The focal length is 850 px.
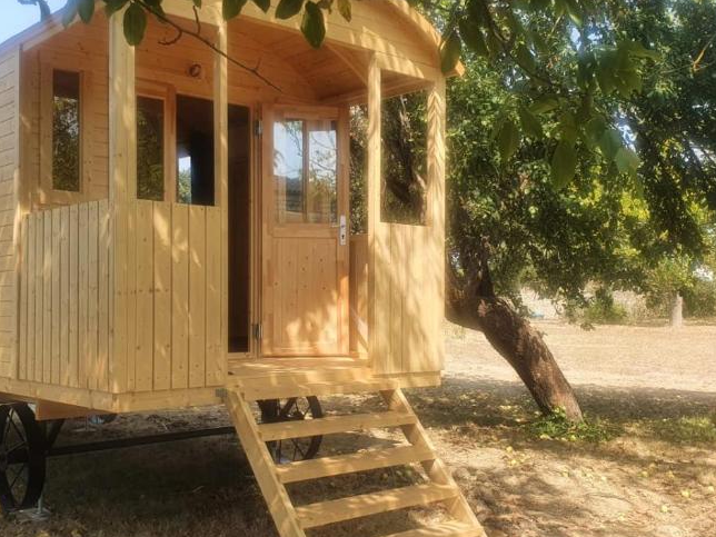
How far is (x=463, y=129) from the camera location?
9.10 metres

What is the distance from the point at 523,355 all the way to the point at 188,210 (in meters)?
6.34

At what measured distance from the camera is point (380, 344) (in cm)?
616

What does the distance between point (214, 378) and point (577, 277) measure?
6.65 metres

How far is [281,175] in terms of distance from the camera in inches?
287

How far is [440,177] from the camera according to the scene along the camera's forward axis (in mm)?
6598

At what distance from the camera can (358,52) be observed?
6.34 metres

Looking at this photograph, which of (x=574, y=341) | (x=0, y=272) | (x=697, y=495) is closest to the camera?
(x=0, y=272)

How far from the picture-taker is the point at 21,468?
6.82m

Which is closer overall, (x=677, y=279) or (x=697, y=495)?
(x=697, y=495)

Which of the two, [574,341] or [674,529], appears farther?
[574,341]

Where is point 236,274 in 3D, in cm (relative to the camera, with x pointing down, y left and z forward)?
(5, 115, 793)

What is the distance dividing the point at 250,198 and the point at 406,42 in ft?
6.07

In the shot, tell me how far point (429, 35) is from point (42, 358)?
3.72 metres

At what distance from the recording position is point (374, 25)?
6307mm

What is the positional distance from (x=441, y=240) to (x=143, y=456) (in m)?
4.18

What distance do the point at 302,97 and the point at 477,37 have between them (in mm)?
5365

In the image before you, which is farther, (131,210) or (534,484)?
(534,484)

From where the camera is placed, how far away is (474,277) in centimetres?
1039

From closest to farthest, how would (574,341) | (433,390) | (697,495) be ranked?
(697,495) < (433,390) < (574,341)

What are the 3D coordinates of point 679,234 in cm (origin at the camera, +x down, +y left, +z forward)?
(-41, -381, 1024)

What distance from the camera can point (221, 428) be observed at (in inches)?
283

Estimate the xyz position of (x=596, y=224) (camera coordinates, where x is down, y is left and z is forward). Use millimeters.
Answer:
(-523, -2785, 10052)
